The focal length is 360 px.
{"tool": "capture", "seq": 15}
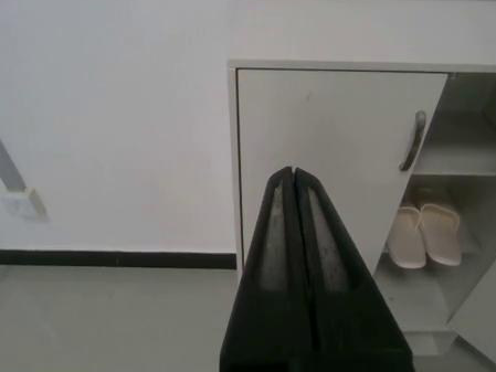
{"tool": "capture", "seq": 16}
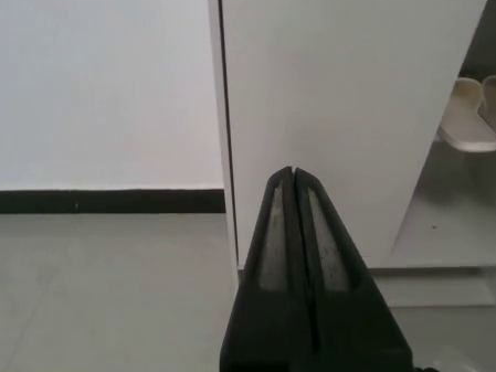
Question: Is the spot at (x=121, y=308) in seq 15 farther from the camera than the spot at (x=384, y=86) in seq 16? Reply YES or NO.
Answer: YES

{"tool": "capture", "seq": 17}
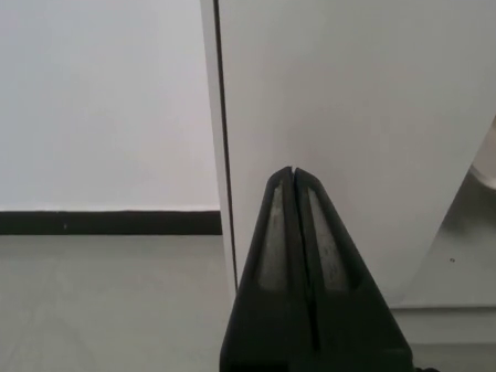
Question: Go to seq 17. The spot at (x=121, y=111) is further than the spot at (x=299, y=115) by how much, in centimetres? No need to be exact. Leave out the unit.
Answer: 32

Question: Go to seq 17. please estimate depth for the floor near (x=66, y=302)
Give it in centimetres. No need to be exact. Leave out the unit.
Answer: 68

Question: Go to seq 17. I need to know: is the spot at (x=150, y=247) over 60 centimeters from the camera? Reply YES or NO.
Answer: YES

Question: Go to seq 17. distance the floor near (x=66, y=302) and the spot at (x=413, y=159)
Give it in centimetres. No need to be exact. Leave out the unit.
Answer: 65

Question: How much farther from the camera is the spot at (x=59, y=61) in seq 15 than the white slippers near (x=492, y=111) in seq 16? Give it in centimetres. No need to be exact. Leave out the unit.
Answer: 19

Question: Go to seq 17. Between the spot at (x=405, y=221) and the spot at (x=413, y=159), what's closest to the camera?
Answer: spot at (x=413, y=159)

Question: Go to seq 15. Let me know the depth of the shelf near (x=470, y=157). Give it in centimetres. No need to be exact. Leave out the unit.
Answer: 60

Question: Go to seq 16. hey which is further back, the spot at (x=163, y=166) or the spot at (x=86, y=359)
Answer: spot at (x=163, y=166)

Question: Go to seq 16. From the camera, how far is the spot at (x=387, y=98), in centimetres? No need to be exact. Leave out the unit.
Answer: 37

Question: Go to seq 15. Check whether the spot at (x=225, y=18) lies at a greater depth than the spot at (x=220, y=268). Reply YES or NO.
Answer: NO

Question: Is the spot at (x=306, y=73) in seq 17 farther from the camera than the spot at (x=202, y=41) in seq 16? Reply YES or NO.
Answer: NO

